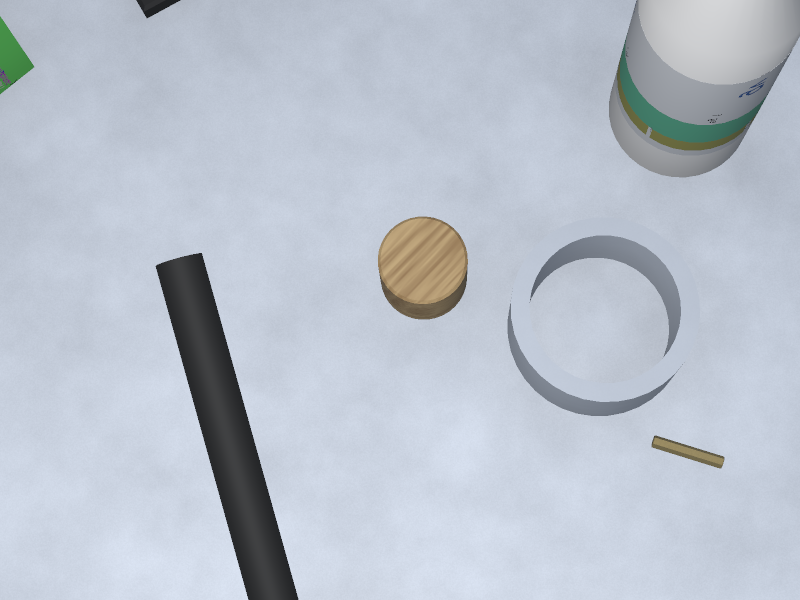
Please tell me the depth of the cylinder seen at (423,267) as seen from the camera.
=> Approx. 88.2 centimetres
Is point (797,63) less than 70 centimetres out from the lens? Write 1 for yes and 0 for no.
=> 0
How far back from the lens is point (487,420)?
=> Approx. 90.8 centimetres
